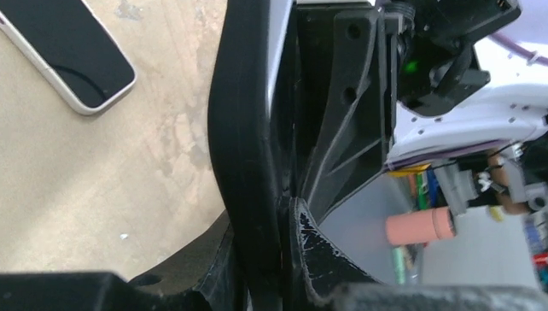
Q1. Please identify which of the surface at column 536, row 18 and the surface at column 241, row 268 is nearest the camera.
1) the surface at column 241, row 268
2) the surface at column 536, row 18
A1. 1

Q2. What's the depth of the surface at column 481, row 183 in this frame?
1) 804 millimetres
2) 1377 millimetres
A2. 2

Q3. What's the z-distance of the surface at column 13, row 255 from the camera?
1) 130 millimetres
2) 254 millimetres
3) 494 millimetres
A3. 2

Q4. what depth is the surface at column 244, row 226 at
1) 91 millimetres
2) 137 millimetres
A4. 1

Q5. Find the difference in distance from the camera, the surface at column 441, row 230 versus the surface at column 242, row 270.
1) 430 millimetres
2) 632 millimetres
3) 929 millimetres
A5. 2

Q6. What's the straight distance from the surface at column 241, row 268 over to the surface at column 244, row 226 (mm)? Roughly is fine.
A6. 17 millimetres

